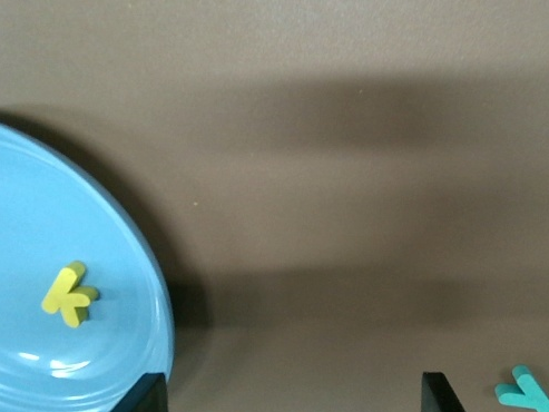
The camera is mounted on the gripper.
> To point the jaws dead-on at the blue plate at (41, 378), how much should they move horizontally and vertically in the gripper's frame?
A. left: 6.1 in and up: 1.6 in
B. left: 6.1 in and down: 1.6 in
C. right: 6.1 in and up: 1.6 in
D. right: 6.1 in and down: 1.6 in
B. left: 6.1 in and down: 1.6 in
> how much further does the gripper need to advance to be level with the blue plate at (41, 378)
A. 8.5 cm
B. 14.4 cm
A. 8.5 cm
